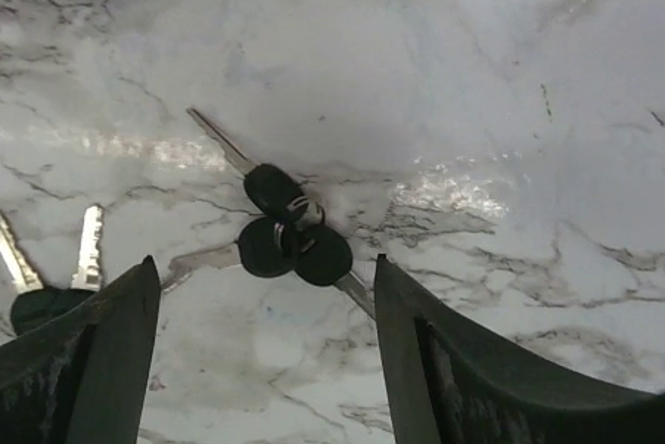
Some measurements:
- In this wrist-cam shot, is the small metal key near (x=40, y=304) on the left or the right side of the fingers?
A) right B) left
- B
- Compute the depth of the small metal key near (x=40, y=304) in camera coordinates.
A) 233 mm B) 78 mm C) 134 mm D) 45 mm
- A
